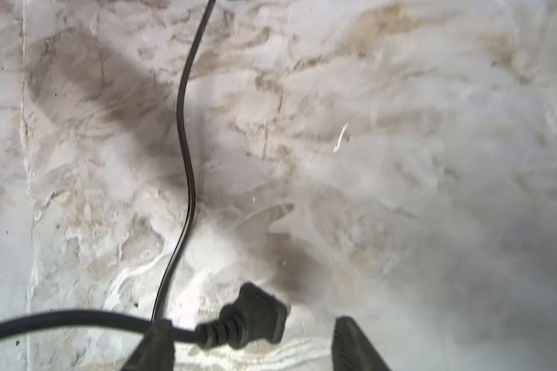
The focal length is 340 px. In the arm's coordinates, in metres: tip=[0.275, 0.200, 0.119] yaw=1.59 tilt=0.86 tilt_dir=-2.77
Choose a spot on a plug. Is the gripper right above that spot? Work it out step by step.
Plug: pixel (252, 318)
Where the gripper would land: (325, 303)
Error right in the picture ≈ -0.027 m
Error up in the picture ≈ -0.004 m
Picture right, in the arm's axes = (cos(yaw), sin(yaw)) = (cos(1.59), sin(1.59)) = (-0.019, 1.000)
Picture up, in the arm's axes = (-sin(yaw), cos(yaw)) = (-1.000, -0.019)
Move = error right * picture right + error up * picture up = -0.027 * (-0.019, 1.000) + (-0.004) * (-1.000, -0.019) = (0.005, -0.027) m
New position = tip + move = (0.275, 0.200) + (0.005, -0.027) = (0.280, 0.173) m
Distance to move = sqrt(0.005^2 + (-0.027)^2) = 0.027 m
Lined up (within 0.02 m)? 0.027 >= 0.02, so no
